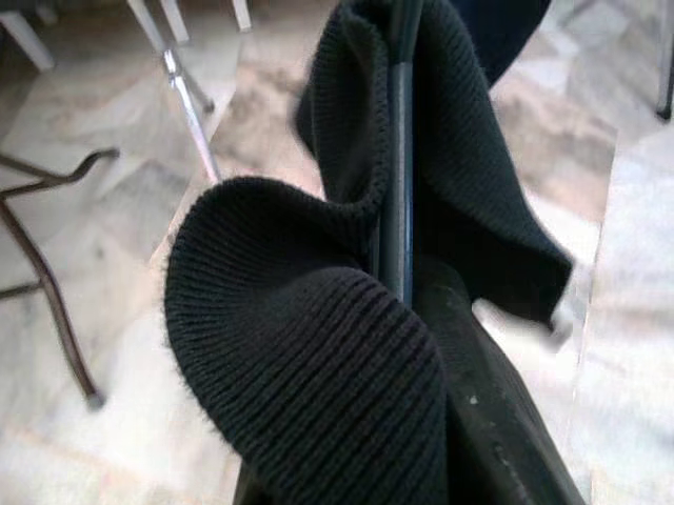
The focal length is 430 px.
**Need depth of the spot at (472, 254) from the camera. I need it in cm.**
Close to 10.1 cm.

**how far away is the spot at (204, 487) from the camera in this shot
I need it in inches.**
About 27.1 in.

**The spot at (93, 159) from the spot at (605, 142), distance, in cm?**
About 114.8 cm apart.

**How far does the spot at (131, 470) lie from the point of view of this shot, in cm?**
Maybe 70.0 cm.

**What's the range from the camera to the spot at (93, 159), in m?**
The depth is 0.894 m.

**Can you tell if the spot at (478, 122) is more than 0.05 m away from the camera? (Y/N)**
Y.

